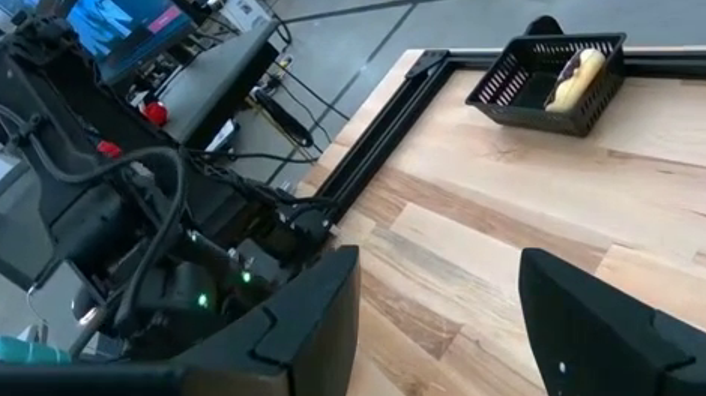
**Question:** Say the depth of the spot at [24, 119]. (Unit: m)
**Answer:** 0.426 m

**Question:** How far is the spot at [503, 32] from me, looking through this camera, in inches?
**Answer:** 96.6 in

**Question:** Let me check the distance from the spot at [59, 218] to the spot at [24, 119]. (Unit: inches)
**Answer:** 4.0 in

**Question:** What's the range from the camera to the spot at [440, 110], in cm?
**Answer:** 71.1 cm

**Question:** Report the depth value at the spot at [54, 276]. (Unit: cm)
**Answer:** 130.6 cm

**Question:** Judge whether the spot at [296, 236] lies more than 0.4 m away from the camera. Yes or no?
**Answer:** yes

